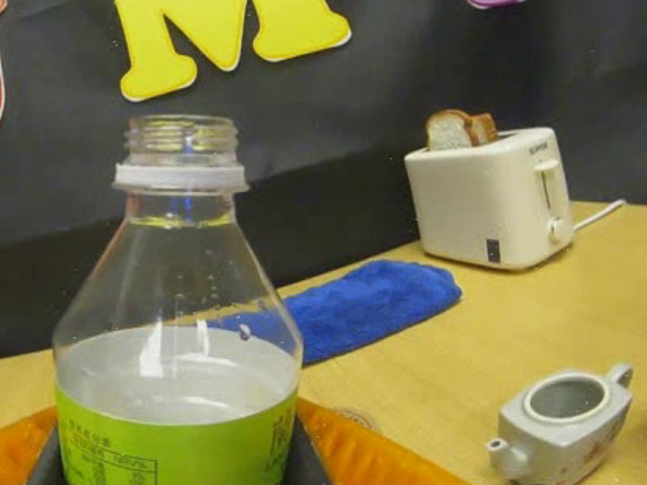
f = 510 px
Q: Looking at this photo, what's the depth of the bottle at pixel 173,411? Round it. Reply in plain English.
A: The bottle at pixel 173,411 sits about 9 centimeters away.
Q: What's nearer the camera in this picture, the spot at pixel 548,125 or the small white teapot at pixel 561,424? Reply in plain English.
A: Should be the small white teapot at pixel 561,424.
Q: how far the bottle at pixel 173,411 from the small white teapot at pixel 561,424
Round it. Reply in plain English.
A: I get 16 centimeters.
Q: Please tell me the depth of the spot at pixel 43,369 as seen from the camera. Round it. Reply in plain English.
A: I'd estimate 50 centimeters.
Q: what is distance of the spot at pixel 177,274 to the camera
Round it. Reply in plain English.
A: Maybe 10 centimeters.
